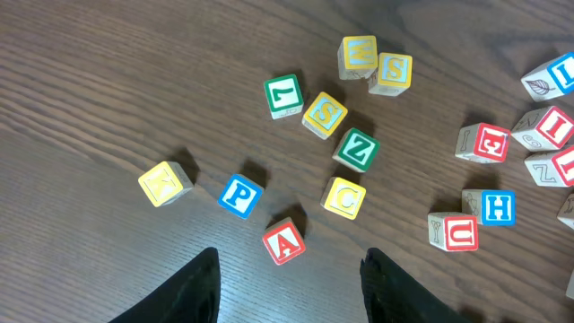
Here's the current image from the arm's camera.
1. I want to know how far the blue block at (242, 193) is from the camera. Measure in cm. Roughly is fine. Format: JSON
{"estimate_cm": 26}
2. Tell me the width of the blue block at (242, 193) in the real world. Measure in cm. Roughly is fine. Format: JSON
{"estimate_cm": 3}
